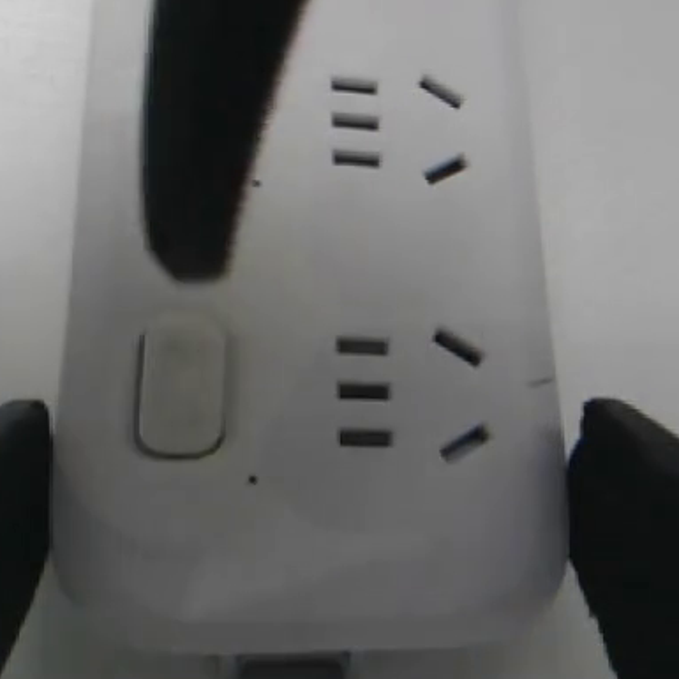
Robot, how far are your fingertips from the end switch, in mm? Around 24mm.
